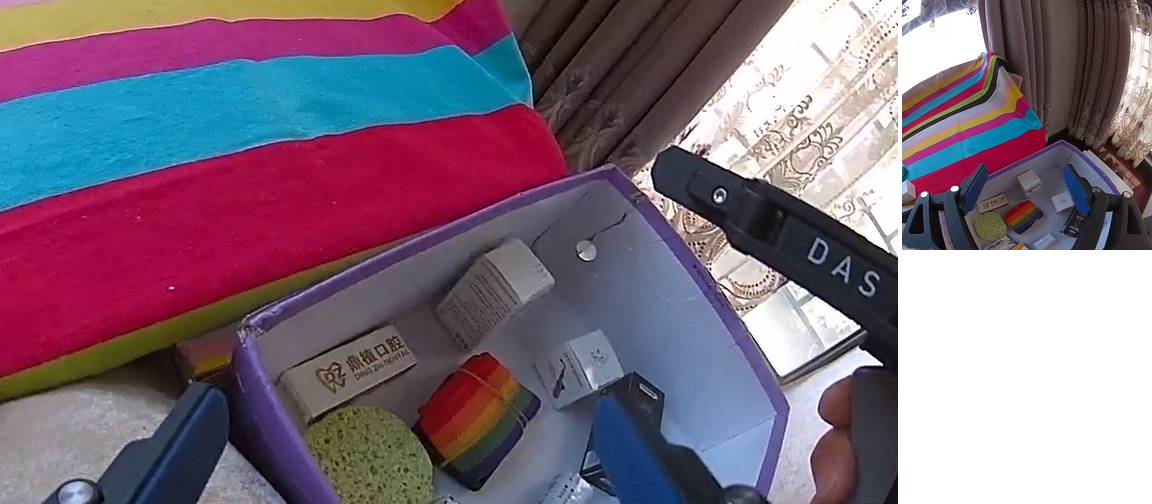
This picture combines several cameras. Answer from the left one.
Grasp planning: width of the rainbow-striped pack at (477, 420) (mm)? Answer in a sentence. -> The span of the rainbow-striped pack at (477, 420) from edge to edge is 70 mm.
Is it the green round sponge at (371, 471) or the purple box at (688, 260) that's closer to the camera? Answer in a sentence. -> Of the green round sponge at (371, 471) and the purple box at (688, 260), the one in front from the camera's view is the green round sponge.
